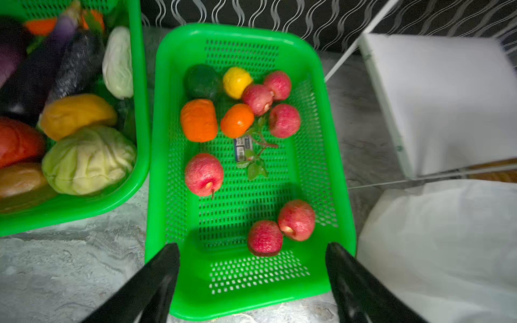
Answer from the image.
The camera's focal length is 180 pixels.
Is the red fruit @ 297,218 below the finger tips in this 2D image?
No.

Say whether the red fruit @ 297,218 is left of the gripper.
No

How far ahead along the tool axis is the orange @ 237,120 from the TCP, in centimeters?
Something like 22.7cm.

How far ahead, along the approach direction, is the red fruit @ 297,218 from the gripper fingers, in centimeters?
14.3cm along the approach axis.

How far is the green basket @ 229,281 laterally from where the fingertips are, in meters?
0.031m to the left or so.

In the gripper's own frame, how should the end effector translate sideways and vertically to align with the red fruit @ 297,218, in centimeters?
Move 6.8cm to the right and 12.2cm down.

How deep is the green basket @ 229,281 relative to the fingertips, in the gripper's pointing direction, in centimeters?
7.7cm forward.

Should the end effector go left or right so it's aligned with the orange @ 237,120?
Left, judging by the image.

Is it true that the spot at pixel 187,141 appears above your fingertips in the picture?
Yes.

